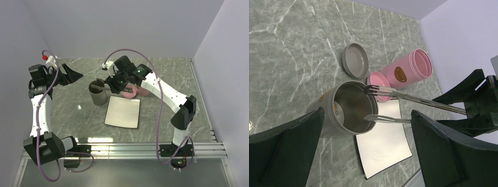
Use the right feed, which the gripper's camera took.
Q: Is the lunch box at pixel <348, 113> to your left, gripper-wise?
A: Yes
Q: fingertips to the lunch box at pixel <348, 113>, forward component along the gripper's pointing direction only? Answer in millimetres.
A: About 143 mm
